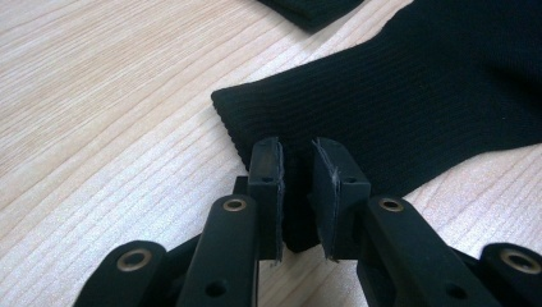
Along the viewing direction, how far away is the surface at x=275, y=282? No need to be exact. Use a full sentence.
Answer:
The surface at x=275, y=282 has a depth from the camera of 10cm.
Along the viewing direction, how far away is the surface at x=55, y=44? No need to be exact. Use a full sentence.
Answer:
The surface at x=55, y=44 has a depth from the camera of 15cm.
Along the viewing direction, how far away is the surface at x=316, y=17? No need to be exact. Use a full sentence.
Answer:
The surface at x=316, y=17 has a depth from the camera of 15cm.
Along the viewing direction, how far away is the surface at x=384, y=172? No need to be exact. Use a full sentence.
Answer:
The surface at x=384, y=172 has a depth from the camera of 10cm.
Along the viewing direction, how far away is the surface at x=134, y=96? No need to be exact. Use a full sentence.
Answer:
The surface at x=134, y=96 has a depth from the camera of 13cm.
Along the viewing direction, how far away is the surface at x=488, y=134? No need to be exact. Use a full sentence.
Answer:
The surface at x=488, y=134 has a depth from the camera of 11cm.
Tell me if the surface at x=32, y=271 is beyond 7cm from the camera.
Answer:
yes
